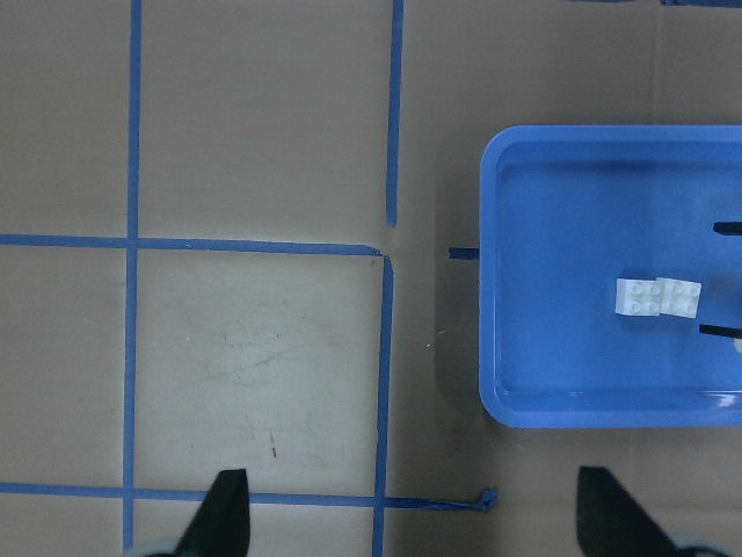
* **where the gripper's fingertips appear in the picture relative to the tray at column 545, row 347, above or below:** Below
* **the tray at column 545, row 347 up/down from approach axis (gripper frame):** Down: 0.045 meters
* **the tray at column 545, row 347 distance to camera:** 0.508 meters
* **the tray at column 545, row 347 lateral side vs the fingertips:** Right
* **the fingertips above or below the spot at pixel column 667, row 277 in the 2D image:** Below
